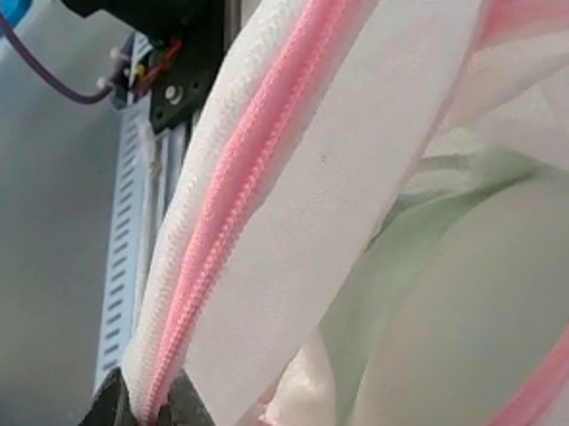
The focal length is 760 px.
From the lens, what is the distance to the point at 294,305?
0.164 metres

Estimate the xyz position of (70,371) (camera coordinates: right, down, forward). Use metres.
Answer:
(-0.150, 0.111, 0.509)

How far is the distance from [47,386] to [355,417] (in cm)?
31.4

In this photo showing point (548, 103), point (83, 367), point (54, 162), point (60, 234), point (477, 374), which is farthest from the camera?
point (54, 162)

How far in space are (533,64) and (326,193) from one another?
0.264 feet

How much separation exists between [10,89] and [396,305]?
28.06 inches

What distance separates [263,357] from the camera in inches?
6.35

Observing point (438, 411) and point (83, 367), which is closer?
point (438, 411)

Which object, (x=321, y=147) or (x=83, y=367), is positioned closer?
(x=321, y=147)

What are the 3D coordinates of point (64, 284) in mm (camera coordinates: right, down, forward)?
(-171, 55, 570)

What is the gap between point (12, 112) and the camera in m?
0.837

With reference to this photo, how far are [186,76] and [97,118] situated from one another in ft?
0.478

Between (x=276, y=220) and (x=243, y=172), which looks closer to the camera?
(x=243, y=172)

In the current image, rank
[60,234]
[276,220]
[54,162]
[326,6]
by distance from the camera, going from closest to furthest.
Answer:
[326,6], [276,220], [60,234], [54,162]

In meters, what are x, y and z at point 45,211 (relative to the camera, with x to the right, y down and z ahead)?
(-0.212, -0.002, 0.653)

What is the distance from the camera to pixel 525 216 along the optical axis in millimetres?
277

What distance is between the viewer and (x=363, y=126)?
0.163m

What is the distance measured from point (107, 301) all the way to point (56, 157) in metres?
0.223

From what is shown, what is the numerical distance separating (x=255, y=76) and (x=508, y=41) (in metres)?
0.113

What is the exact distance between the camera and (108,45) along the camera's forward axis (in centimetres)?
69.0

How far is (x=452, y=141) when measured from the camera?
0.884 ft

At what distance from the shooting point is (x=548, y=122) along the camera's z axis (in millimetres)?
238

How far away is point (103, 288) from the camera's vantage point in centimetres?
51.9
